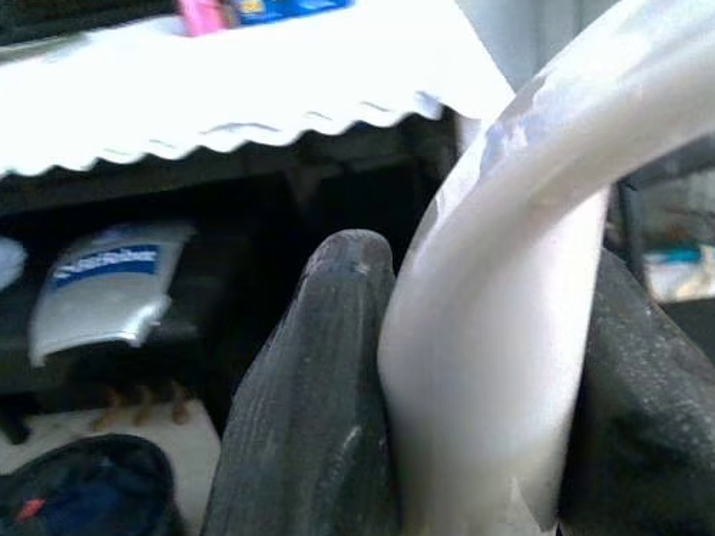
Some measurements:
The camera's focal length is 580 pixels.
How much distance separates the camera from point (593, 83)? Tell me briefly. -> It's 0.071 meters away.
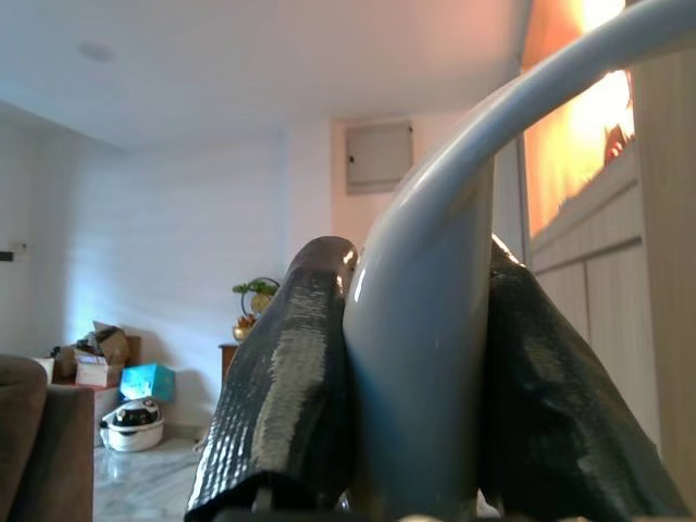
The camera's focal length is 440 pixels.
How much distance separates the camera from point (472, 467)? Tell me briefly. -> It's 0.062 meters away.
